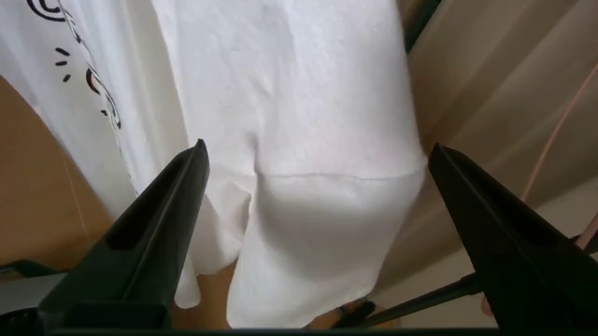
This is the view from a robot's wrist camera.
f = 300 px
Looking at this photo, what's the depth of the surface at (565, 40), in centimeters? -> roughly 41.1 centimeters
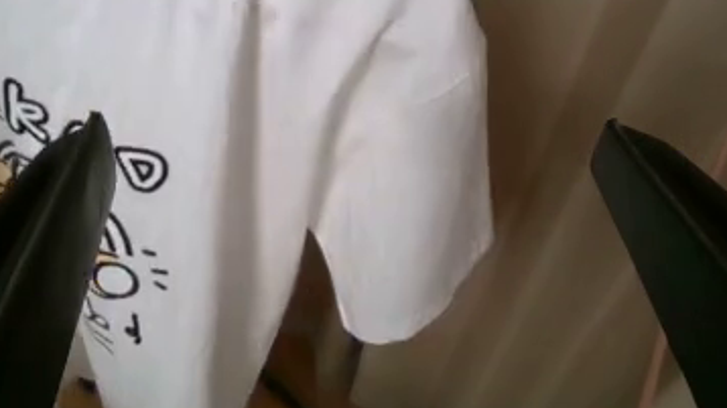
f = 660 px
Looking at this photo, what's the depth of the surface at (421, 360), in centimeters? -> roughly 123.1 centimeters
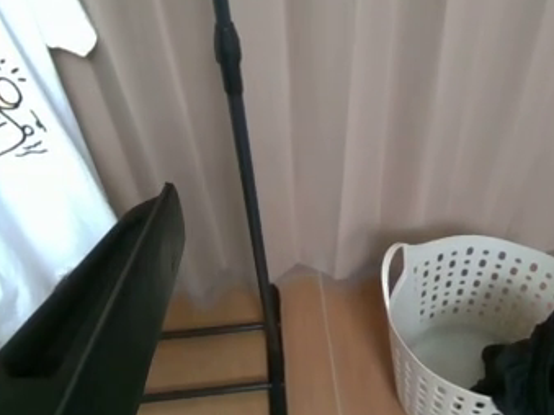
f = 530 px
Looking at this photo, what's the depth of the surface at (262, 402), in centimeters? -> roughly 122.4 centimeters
